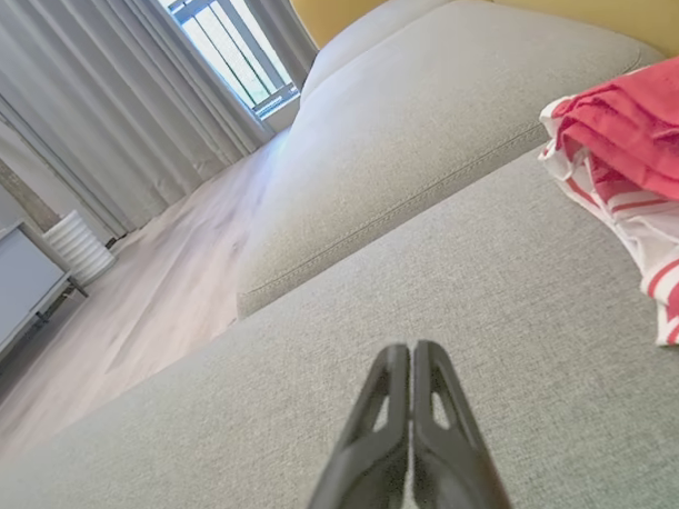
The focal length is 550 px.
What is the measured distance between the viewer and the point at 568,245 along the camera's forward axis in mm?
257

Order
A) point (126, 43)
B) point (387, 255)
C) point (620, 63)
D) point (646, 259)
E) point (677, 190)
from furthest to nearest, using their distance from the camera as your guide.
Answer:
1. point (126, 43)
2. point (620, 63)
3. point (387, 255)
4. point (646, 259)
5. point (677, 190)

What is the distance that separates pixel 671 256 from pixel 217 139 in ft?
12.418

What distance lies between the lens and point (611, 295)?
212mm

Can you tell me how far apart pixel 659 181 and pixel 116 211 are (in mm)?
4147

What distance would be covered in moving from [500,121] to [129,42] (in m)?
3.513

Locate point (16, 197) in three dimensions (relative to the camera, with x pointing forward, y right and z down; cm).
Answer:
(324.7, -175.8, -30.2)

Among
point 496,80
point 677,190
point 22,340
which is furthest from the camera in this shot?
point 22,340

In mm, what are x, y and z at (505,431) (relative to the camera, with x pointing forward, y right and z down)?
(188, 60, 64)

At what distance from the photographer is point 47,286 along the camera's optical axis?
285.9 centimetres

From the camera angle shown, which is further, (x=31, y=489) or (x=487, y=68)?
(x=487, y=68)

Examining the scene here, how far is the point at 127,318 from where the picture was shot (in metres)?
2.271

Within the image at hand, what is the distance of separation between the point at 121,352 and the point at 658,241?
196.8cm

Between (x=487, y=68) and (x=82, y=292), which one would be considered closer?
(x=487, y=68)

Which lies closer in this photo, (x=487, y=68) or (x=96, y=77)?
(x=487, y=68)

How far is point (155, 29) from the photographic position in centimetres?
354.5

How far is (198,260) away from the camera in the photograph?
7.616 ft

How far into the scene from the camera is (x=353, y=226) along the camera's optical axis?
59.8 centimetres

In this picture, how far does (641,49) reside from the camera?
546mm

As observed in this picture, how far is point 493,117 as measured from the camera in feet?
1.876

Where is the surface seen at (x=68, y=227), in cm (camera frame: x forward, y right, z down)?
(324.7, -148.9, -14.0)

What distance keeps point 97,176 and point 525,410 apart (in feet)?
13.470

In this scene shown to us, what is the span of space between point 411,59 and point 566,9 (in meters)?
0.267
